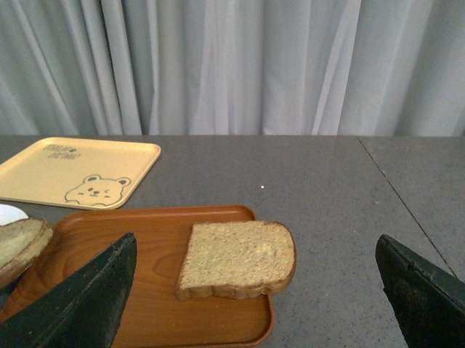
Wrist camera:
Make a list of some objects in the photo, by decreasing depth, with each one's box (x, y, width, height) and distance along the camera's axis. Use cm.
1. white curtain: [0, 0, 465, 136]; 62.0 cm
2. brown tray: [0, 137, 161, 73]; 57.3 cm
3. white plate: [0, 204, 28, 21]; 43.8 cm
4. bread slice: [175, 220, 121, 80]; 36.2 cm
5. bread slice: [0, 218, 53, 71]; 32.8 cm
6. brown tray: [0, 206, 274, 141]; 32.5 cm

